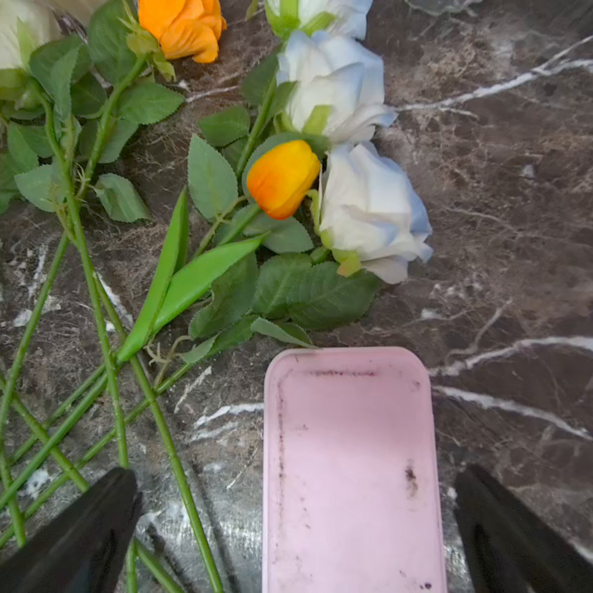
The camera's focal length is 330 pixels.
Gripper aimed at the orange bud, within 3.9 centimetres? No
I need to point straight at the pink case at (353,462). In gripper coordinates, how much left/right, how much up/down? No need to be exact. Go 3 centimetres right and 6 centimetres down.
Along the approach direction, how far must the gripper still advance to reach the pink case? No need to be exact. 6 centimetres along the approach axis.
